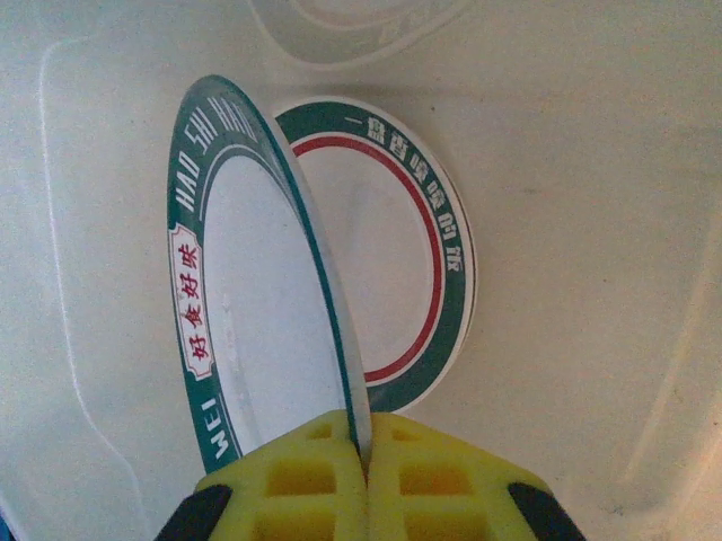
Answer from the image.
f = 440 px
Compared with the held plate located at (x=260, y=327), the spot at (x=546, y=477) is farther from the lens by 4.5 cm.
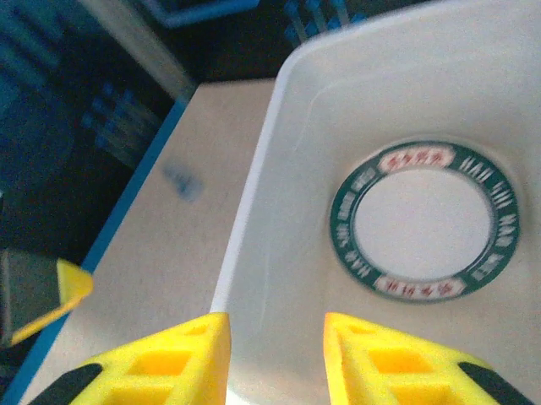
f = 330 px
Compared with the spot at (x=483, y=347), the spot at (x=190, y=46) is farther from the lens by 34.2 cm.
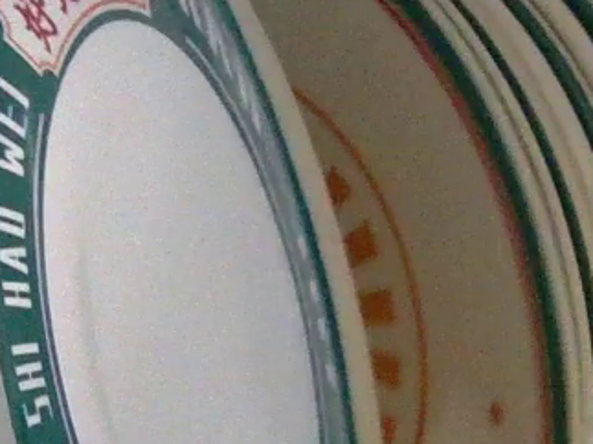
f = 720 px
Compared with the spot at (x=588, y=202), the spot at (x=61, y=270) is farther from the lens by 9.6 cm.
